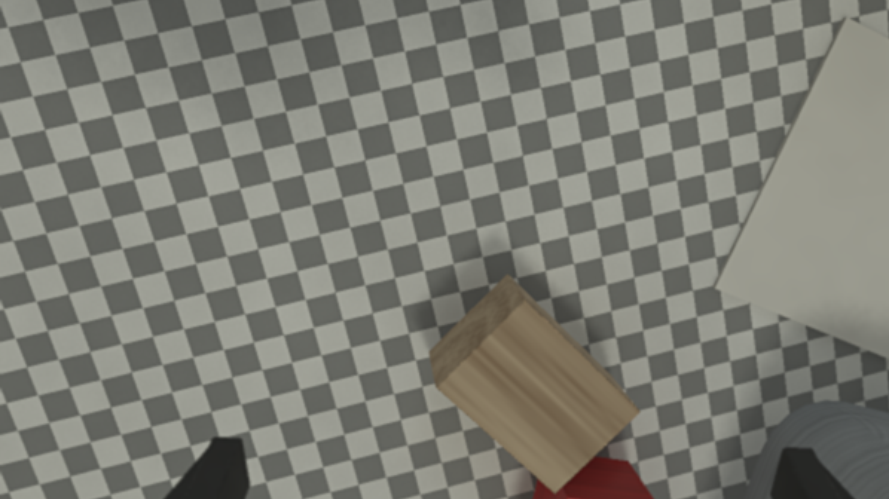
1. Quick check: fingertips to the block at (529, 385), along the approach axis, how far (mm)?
approx. 92 mm
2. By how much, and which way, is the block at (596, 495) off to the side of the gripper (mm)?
right: 33 mm
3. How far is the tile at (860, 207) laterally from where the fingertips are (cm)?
right: 13.0 cm
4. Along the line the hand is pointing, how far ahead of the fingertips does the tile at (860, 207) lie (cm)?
approx. 15.1 cm
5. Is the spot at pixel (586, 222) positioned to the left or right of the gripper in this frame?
right
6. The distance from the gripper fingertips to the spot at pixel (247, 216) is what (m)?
approx. 0.149 m
